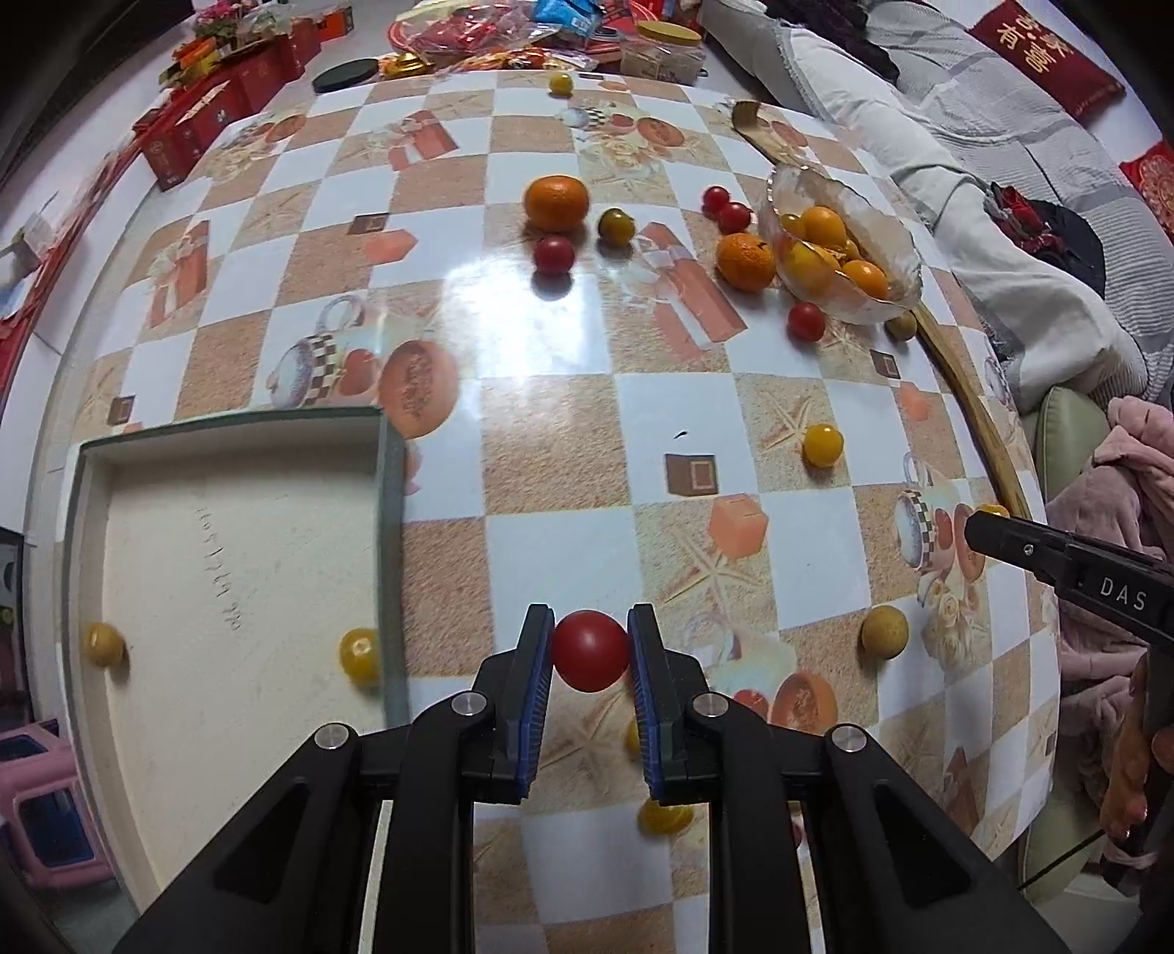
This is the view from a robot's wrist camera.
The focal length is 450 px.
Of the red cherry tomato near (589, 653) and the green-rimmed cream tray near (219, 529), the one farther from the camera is the green-rimmed cream tray.
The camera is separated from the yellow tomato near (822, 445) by 20.5 cm.
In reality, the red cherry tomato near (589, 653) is 2.2 cm wide.
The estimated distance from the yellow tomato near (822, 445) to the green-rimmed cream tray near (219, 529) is 29.8 cm.
